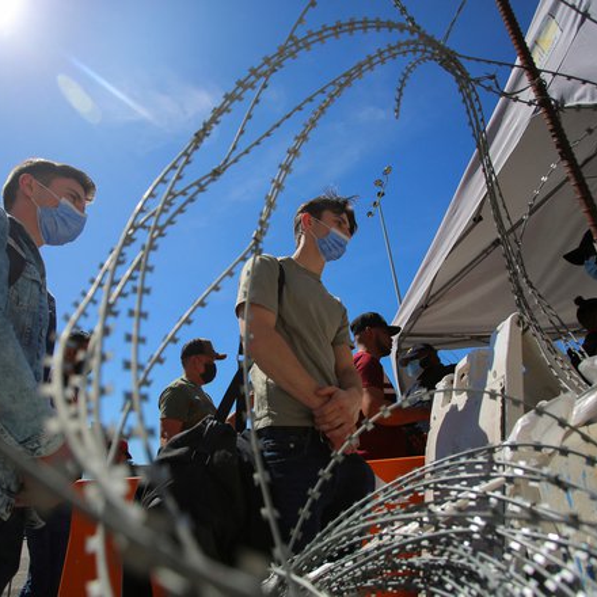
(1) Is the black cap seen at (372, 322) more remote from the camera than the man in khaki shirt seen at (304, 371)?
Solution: Yes
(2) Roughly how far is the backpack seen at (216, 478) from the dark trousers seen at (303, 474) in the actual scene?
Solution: Roughly 0.28 m
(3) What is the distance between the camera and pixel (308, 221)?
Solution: Roughly 2.29 m
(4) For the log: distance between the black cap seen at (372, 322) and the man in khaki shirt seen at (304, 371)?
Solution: Roughly 1.58 m
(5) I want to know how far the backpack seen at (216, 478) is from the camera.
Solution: Roughly 1.71 m
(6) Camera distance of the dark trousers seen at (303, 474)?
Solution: Roughly 1.82 m
